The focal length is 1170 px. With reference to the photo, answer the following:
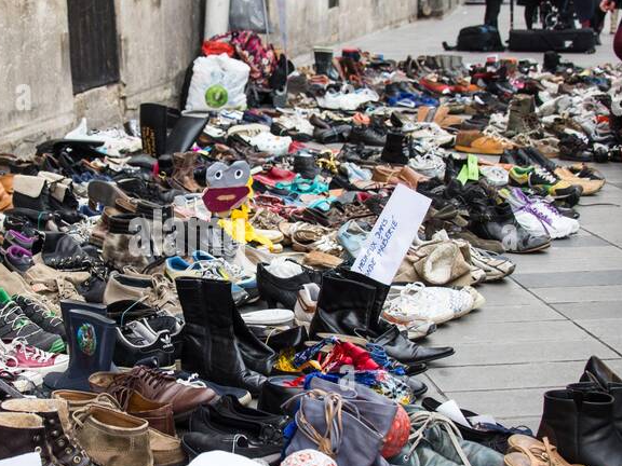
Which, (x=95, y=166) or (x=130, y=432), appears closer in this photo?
(x=130, y=432)

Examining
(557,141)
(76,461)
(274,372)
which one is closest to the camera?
(76,461)

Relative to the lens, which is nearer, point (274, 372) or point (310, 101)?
point (274, 372)

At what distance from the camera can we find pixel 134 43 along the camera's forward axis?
10414 mm

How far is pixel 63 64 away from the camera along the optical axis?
28.9 feet

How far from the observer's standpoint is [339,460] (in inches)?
126

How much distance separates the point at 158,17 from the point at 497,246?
18.1ft

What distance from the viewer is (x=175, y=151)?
352 inches

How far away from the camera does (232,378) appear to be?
403 centimetres

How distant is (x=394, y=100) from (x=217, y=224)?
6.54 metres

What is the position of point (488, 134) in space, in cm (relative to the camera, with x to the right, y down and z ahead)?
(139, -78, 954)

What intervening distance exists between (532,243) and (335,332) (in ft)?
7.82

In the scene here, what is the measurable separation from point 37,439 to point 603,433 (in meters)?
1.62

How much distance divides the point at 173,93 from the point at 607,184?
15.0 feet

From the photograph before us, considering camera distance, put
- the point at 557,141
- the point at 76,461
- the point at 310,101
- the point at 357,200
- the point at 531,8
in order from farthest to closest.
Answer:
the point at 531,8, the point at 310,101, the point at 557,141, the point at 357,200, the point at 76,461

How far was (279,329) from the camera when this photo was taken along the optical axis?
4902 millimetres

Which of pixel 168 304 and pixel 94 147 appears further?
pixel 94 147

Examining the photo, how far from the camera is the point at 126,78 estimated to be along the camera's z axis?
10268mm

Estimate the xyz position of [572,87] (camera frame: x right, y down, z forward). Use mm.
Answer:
(2772, -1541, 12993)

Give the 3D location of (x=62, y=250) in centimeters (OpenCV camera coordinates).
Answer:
(-126, 9, 586)

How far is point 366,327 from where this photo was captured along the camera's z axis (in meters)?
4.64

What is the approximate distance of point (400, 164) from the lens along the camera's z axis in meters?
8.46

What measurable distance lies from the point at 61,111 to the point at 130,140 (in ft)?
2.10
